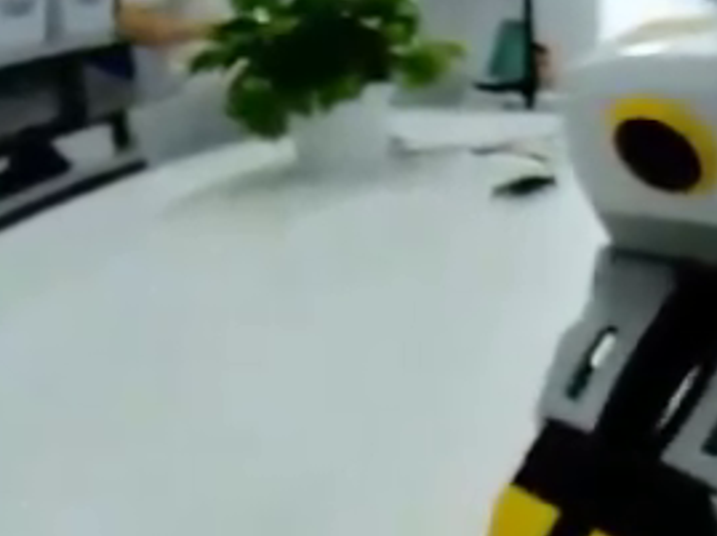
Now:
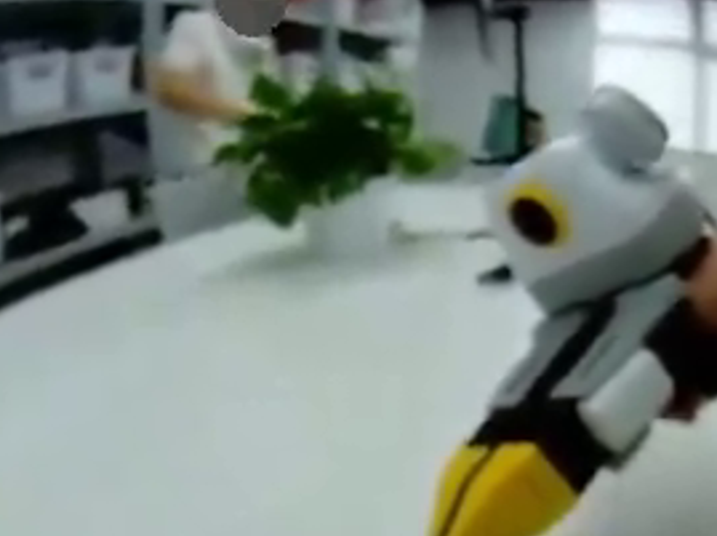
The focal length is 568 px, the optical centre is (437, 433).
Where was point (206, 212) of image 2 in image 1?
[192, 134]
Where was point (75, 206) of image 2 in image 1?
[58, 143]
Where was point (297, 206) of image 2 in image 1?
[285, 117]
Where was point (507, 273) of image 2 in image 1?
[532, 185]
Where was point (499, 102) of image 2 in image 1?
[506, 28]
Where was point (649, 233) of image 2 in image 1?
moved
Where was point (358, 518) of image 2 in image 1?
[351, 498]
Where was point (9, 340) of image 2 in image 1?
out of view
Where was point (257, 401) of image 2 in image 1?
[223, 332]
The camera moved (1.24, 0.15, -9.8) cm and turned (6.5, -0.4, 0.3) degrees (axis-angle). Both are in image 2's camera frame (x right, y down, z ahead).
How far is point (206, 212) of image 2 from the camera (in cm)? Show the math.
In image 1: (192, 134)
Lens distortion: too large to triangulate
Depth ≈ 126.6 cm
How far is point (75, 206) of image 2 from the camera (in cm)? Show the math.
In image 1: (58, 143)
Lens distortion: too large to triangulate
Depth ≈ 189.6 cm
